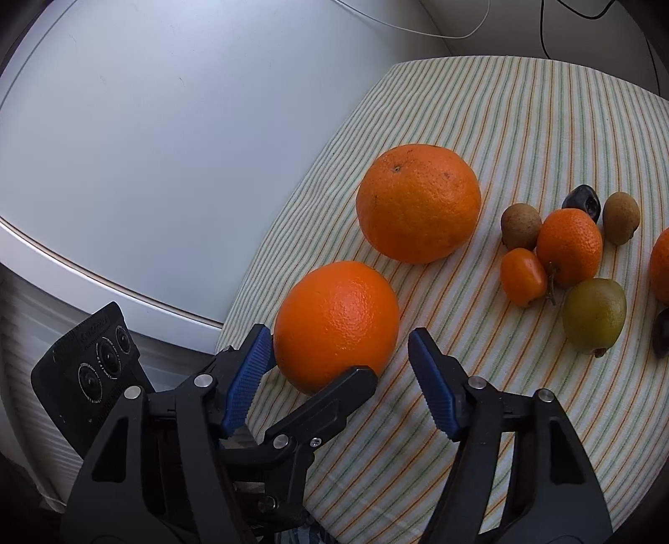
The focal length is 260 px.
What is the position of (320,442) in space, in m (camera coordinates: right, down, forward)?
(-0.006, 0.074, 0.090)

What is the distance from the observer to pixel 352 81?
0.248 metres

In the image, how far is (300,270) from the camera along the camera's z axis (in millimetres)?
229

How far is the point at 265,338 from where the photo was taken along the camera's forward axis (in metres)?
0.111

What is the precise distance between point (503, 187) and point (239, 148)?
22.5 centimetres

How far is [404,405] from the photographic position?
0.404 feet

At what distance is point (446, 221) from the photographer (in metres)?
0.109

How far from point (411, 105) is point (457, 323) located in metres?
0.216

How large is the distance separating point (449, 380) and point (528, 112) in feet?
0.657

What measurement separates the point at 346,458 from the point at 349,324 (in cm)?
9.7

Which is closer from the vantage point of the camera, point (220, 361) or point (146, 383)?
point (220, 361)

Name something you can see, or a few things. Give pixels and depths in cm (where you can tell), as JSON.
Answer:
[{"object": "green fruit", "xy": [593, 314]}, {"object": "big orange", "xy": [336, 320], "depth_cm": 11.3}]

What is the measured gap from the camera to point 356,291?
0.120 m

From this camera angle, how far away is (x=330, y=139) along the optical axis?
0.882 ft

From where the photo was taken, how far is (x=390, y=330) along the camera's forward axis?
0.395 feet

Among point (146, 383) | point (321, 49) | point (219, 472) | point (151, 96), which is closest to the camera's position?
point (219, 472)

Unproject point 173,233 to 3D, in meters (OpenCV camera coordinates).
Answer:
(-0.155, -0.030, 0.212)

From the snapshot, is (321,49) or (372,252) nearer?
(372,252)
